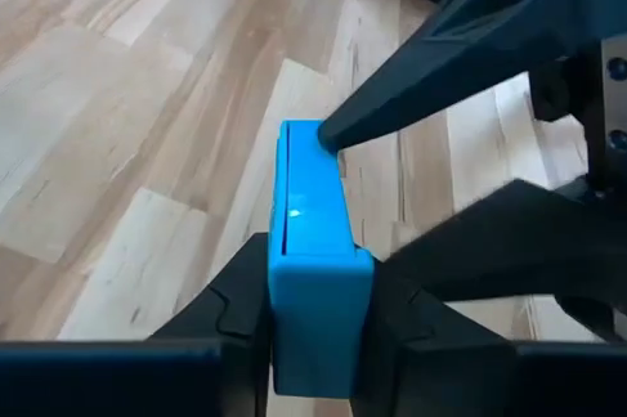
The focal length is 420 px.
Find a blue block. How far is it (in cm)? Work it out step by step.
Position in the image: (316, 276)
Edges: (268, 259), (374, 259)
Size in pixels = 374 − 268 = 106 px
Real size ≈ 1.8 cm
Depth = focal length × real size / size in pixels = 420 × 1.8 / 106 = 7.1 cm
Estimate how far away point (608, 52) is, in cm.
10.4
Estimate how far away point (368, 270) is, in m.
0.068
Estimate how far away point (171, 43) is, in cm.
26.0
